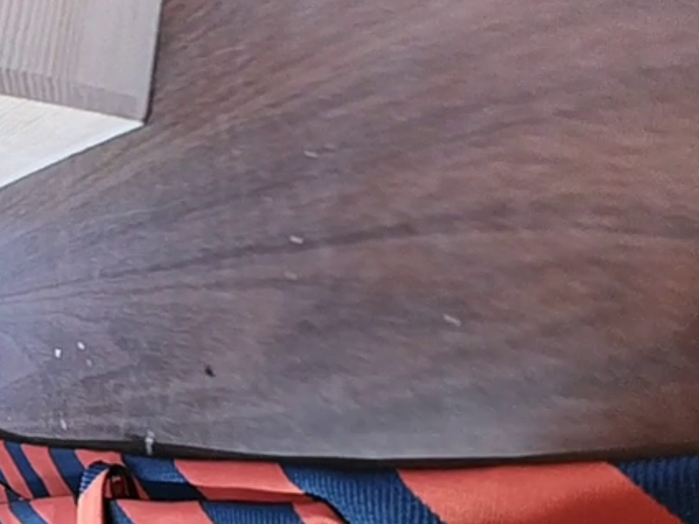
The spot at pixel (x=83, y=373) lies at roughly 6.5 inches from the camera.
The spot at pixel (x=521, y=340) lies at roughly 3.1 inches from the camera.
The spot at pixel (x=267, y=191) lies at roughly 4.5 inches from the camera.
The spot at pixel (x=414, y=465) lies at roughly 3.5 inches from the camera.
